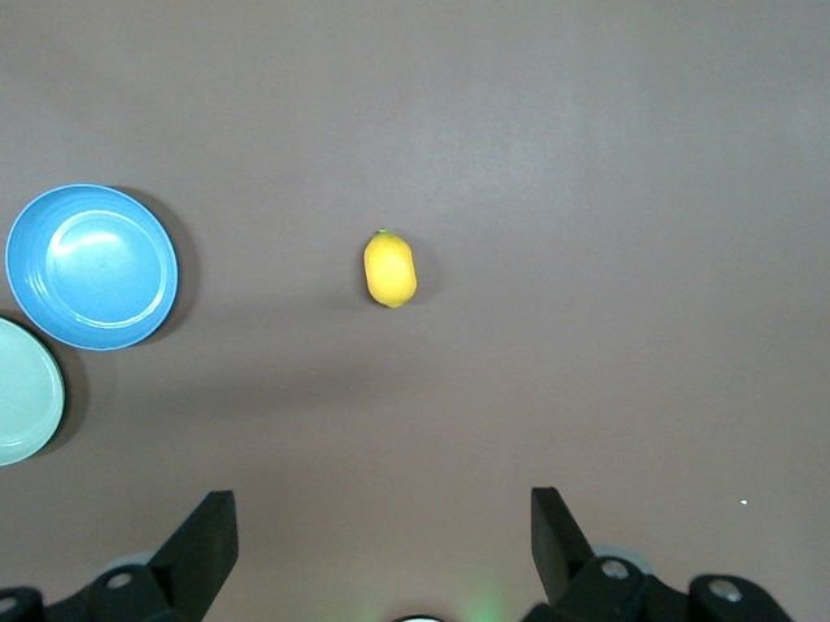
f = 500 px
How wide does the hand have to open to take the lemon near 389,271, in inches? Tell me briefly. Edge to edge, the lemon near 389,271 spans 2.2 in.
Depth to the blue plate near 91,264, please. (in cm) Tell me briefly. The z-distance from the camera to the blue plate near 91,264 is 60.4 cm.
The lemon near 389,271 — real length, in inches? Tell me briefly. The true length of the lemon near 389,271, not its pixel size, is 3.6 in.
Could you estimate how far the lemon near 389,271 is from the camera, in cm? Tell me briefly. Along the camera's viewing axis, the lemon near 389,271 is 56.3 cm out.
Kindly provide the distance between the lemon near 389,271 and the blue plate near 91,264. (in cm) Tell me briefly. Going straight from the lemon near 389,271 to the blue plate near 91,264 covers 36.8 cm.
